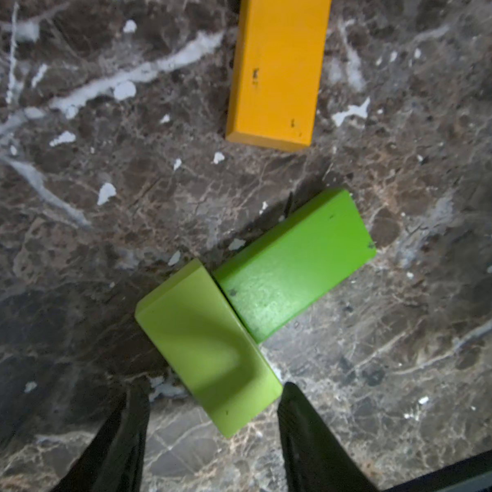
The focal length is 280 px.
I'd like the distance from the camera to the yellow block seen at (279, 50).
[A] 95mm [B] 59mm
[A] 95mm
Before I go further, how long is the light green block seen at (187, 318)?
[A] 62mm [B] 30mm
[A] 62mm
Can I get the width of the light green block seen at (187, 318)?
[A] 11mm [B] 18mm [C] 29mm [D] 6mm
[C] 29mm
